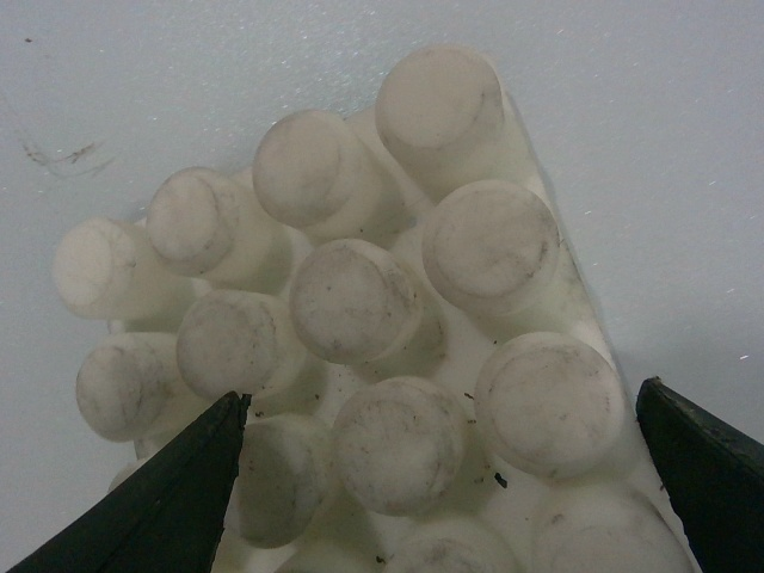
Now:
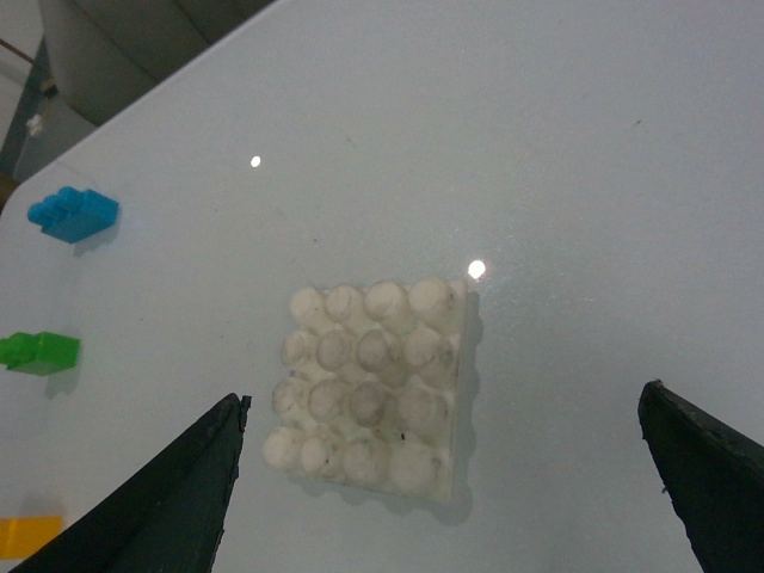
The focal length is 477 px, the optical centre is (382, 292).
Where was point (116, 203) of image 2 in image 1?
out of view
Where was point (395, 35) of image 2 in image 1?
out of view
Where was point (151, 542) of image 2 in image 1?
on the gripper
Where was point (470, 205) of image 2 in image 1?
out of view
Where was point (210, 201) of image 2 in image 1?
out of view
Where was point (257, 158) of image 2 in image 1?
out of view
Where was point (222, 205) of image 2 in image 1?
out of view
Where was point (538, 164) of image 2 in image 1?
out of view
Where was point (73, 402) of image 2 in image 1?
out of view
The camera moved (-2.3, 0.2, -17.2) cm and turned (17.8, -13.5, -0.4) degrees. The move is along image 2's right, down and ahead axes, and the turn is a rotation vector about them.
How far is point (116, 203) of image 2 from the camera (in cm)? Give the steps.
Same point in image 1: out of view, so can't triangulate
Depth by eye ~ 58.4 cm
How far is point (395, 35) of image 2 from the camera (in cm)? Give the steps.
Same point in image 1: out of view, so can't triangulate
Depth by eye ~ 42.2 cm
